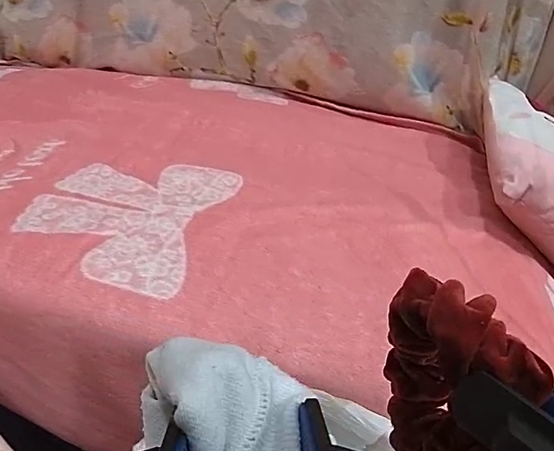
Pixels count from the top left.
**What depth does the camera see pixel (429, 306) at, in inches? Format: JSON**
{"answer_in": 5.4}

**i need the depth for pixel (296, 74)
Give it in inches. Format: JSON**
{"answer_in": 36.9}

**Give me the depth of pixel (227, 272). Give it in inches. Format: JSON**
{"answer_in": 18.8}

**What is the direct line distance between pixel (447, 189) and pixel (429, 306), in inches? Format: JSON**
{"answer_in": 25.1}

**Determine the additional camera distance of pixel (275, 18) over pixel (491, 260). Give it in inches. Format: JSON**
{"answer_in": 11.0}

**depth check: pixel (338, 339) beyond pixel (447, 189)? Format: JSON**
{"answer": false}

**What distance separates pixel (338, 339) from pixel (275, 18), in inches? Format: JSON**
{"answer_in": 26.6}

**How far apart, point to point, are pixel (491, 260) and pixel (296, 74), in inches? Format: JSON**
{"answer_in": 21.6}

